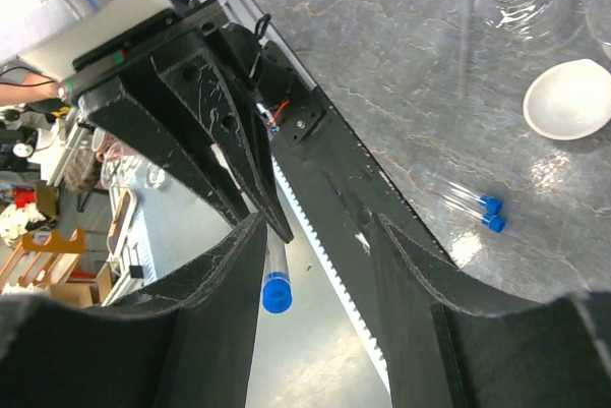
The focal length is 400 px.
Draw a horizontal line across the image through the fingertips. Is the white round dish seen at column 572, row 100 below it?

No.

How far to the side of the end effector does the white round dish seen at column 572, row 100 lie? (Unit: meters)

0.203 m right.

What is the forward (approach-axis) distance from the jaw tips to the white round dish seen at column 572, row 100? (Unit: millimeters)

Approximately 161 mm.

